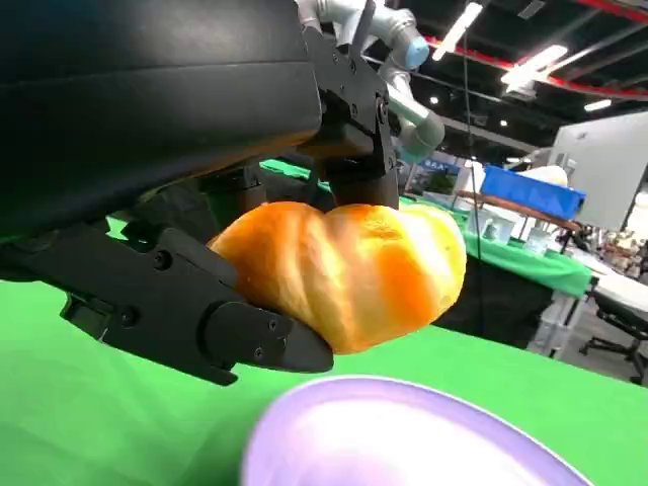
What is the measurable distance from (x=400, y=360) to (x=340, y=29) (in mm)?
1724

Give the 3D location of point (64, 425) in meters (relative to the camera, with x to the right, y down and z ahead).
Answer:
(-0.127, 0.087, 0.188)

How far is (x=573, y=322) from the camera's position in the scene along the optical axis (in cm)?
91.3

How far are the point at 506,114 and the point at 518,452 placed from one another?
6.402 metres

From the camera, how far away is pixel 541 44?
5502 millimetres

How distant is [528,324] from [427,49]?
1.291 m

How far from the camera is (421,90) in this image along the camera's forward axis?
19.312ft

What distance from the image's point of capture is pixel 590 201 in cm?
125.1

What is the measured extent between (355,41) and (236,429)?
31.73 inches

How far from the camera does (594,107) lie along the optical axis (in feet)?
18.361

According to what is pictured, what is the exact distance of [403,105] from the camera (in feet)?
4.989

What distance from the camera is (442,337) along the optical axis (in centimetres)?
46.1

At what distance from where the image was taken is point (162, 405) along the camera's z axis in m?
0.222

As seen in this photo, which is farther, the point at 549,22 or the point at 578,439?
the point at 549,22

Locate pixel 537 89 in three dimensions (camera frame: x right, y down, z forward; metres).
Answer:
(2.982, -2.239, 5.681)

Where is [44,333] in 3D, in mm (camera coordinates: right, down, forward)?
(-182, 57, 252)

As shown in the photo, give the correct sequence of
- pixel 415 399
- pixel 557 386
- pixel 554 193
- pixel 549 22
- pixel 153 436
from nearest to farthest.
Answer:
pixel 153 436 → pixel 415 399 → pixel 557 386 → pixel 554 193 → pixel 549 22

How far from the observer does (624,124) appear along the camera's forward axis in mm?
1199

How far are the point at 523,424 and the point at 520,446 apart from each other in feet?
0.271

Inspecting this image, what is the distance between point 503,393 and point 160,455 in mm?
298

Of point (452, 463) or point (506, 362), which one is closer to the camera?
point (452, 463)

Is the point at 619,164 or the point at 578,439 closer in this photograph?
the point at 578,439

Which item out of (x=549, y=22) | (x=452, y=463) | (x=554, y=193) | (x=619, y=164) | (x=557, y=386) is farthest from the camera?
(x=549, y=22)
